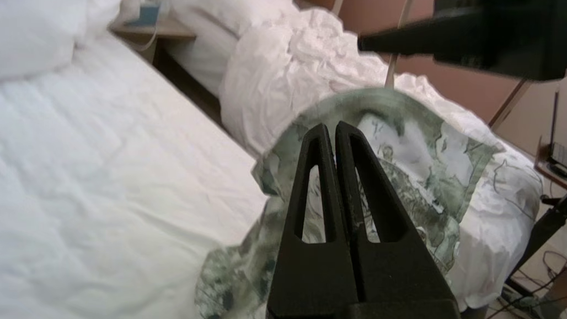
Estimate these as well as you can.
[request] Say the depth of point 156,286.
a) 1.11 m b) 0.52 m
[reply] b)
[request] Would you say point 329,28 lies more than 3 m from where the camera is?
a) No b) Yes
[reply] a)
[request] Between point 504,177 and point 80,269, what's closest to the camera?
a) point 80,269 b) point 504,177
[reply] a)
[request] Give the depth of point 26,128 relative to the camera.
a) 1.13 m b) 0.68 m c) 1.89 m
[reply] b)
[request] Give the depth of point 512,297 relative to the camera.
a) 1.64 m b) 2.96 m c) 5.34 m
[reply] a)
